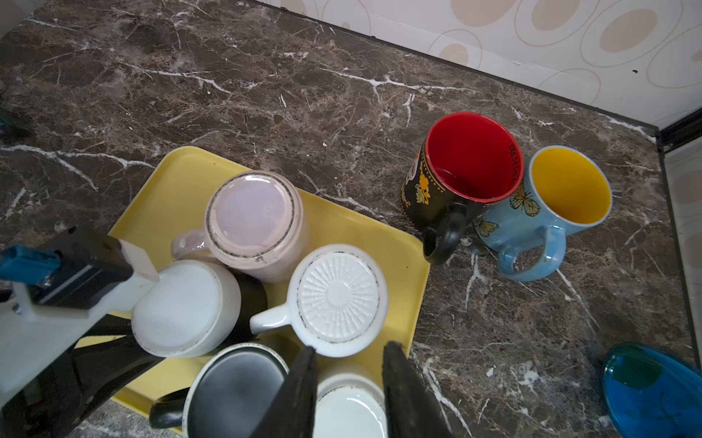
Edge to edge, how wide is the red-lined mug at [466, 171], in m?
About 0.085 metres.
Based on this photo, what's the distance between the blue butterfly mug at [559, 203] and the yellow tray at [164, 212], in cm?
About 49.2 centimetres.
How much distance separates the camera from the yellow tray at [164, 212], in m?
About 0.321 metres.
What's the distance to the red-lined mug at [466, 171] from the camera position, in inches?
About 13.2 inches.
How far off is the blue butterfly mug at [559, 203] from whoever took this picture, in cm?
About 29.0 centimetres.
